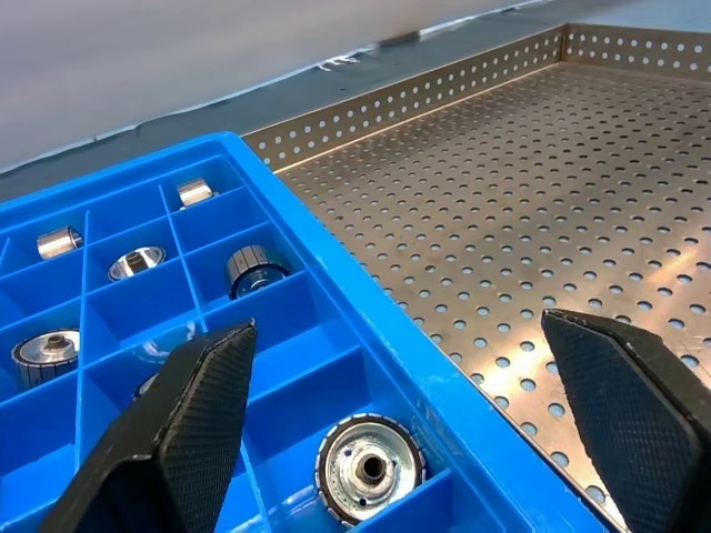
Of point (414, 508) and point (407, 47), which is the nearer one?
point (414, 508)

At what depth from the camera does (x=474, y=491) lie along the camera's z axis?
118 mm

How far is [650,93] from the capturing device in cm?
41.9

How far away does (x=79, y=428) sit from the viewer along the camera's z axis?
161 millimetres

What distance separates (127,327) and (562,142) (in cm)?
36.5

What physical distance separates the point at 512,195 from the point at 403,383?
0.23 meters

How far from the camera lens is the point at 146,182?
1.008 ft

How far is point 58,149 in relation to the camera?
0.58 meters

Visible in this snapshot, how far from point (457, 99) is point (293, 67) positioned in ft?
1.07

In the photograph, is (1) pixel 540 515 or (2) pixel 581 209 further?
(2) pixel 581 209

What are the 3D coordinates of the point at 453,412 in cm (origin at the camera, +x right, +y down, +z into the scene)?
(2.7, 4.0, 12.4)

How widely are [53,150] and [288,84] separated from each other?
0.33 meters

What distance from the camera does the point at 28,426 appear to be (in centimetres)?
18.6

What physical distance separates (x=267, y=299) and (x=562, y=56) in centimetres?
50.3

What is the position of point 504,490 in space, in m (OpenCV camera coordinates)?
(0.036, 0.053, 0.105)

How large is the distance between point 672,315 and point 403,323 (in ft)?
0.53

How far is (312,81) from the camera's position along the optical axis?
64.0cm

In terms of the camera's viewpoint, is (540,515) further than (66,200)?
No

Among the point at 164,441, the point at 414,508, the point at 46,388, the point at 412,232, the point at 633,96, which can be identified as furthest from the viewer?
the point at 633,96

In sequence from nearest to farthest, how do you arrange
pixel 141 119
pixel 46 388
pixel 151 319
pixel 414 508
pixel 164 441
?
pixel 164 441, pixel 414 508, pixel 46 388, pixel 151 319, pixel 141 119

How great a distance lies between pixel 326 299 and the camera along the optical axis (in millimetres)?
200

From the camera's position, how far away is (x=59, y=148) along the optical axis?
0.58 m

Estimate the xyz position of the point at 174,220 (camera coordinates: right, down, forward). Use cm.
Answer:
(-11.2, -3.2, 27.2)
